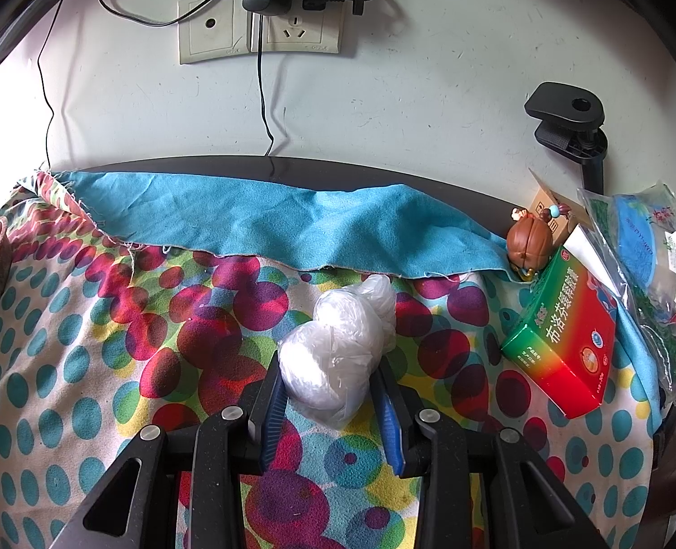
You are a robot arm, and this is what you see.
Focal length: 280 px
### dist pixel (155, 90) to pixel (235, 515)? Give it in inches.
About 14.9 inches

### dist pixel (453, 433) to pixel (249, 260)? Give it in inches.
About 5.7 inches

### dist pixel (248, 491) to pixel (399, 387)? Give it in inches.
About 3.0 inches

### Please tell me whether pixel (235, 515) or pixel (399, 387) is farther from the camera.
Pixel (399, 387)

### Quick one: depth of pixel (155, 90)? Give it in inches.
About 8.6 inches

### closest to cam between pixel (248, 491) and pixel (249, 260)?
Pixel (248, 491)

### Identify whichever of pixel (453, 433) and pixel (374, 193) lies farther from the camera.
Pixel (374, 193)

